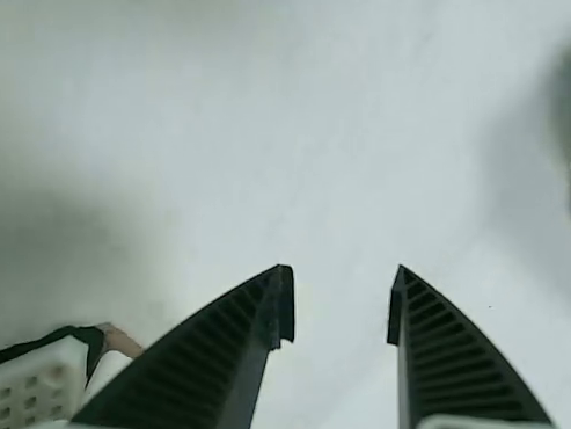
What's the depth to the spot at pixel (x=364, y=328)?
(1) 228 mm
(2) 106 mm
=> 1
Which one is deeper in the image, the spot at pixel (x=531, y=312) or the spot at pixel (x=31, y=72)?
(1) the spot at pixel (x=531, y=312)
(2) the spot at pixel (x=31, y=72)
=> 1
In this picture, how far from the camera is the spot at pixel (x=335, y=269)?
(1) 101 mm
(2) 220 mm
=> 2
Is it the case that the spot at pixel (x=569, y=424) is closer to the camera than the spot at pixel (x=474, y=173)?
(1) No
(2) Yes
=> 1
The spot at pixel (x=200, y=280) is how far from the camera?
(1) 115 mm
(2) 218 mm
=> 2
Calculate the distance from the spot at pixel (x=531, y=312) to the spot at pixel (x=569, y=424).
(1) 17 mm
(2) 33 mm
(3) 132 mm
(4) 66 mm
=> 4
